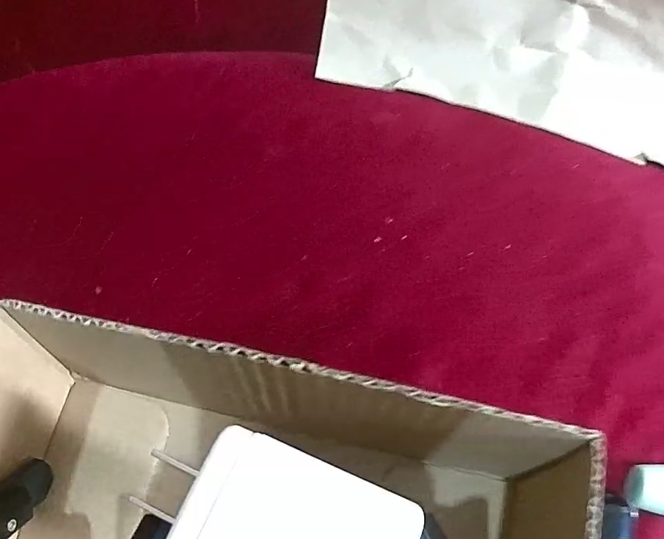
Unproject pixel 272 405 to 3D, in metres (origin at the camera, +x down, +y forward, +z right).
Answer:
(0.046, 0.158, -0.020)

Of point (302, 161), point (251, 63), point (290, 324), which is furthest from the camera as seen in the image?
point (251, 63)

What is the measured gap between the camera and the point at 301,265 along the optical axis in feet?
0.74

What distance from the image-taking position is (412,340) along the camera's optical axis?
207 millimetres

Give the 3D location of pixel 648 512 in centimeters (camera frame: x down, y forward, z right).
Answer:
(9.8, 16.7, 15.2)

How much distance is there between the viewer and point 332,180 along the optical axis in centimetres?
25.9

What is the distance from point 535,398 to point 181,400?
6.01 inches

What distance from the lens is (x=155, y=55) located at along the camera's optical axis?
1.161 feet

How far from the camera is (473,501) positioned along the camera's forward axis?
0.540 feet

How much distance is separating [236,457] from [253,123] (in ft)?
0.77

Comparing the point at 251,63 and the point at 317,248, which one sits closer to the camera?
the point at 317,248

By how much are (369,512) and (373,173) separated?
0.660ft

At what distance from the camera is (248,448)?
0.10 meters

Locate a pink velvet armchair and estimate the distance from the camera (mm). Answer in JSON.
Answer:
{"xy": [378, 233], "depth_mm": 239}

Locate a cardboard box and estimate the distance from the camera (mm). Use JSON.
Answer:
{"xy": [597, 506], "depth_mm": 107}

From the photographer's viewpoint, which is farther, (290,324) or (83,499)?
(290,324)

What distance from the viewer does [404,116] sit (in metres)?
0.29

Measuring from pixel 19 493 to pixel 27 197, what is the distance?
19.7 cm

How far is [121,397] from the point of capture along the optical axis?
7.32 inches
